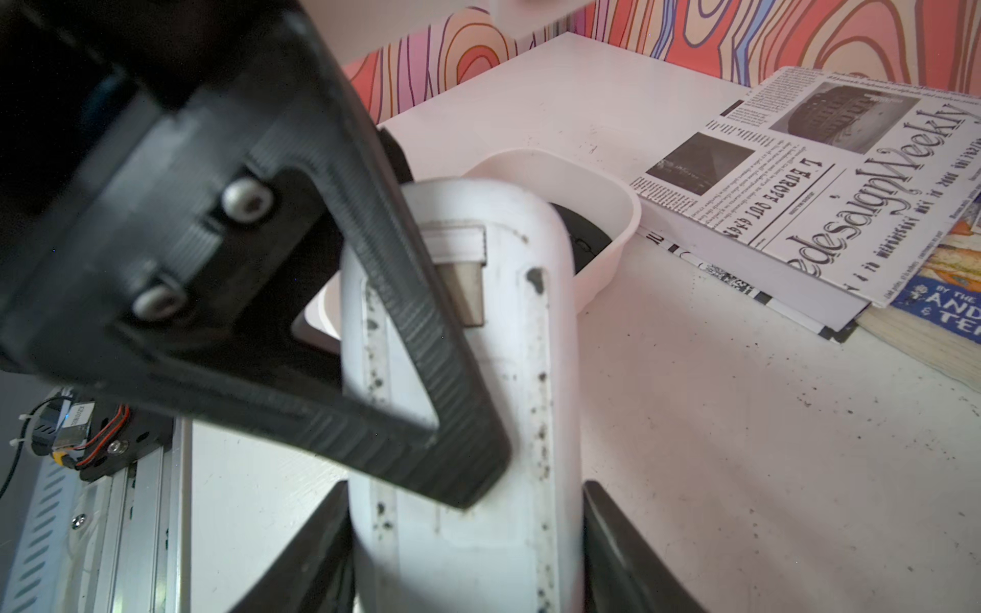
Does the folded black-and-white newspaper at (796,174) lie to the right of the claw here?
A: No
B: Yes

B: Yes

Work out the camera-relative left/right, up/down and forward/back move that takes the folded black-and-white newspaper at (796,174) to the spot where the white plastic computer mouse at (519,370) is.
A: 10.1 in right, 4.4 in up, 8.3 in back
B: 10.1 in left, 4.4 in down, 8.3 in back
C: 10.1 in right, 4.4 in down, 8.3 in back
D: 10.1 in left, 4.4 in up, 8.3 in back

B: 10.1 in left, 4.4 in down, 8.3 in back

